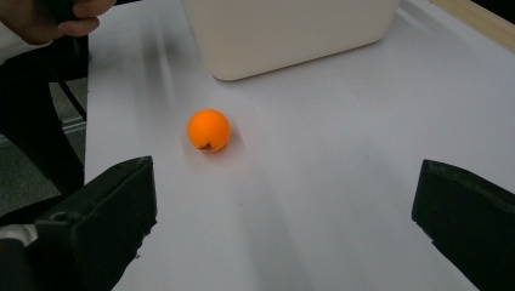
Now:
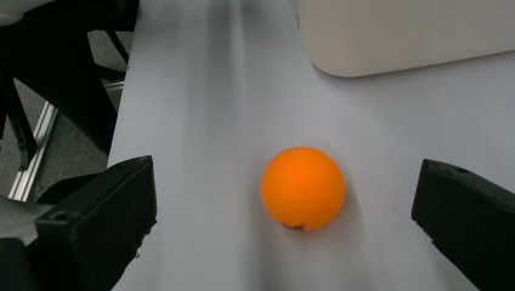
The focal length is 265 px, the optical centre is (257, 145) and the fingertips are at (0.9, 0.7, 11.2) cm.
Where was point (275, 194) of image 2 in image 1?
[193, 131]
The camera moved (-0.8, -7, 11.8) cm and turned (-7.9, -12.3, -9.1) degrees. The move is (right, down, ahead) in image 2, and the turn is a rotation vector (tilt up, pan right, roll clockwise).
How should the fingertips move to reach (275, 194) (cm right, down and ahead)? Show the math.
In image 1: (193, 131)
Lens distortion: small
With the camera's turn undone = (193, 131) rotated by (7.9, 12.3, 9.1) degrees = (256, 89)
Shift in y = 89 - 194 = -105 px
Pixels from centre = 89 - 145 = -56 px
Depth = (focal length × move down - pixels from centre × move ahead) / shift = (265 × (-7) - (-56) × 11.8) / (-105) = (-1855 - (-660.8)) / (-105) = -1194.2 / (-105) = 11.4 cm
Right of the camera = (x - centre x) × depth / focal length = (275 - 257) × 11.4 / 265 = 0.8 cm
Down from the camera = (y - centre y) × depth / focal length = (194 - 145) × 11.4 / 265 = 2.1 cm
From the fingertips = (right, down, depth) - fingertips = (0.8, 2.1, 11.4) - (0.9, 0.7, 11.2) = (-0.1, 1.4, 0.2) cm
Between the fingers? maybe
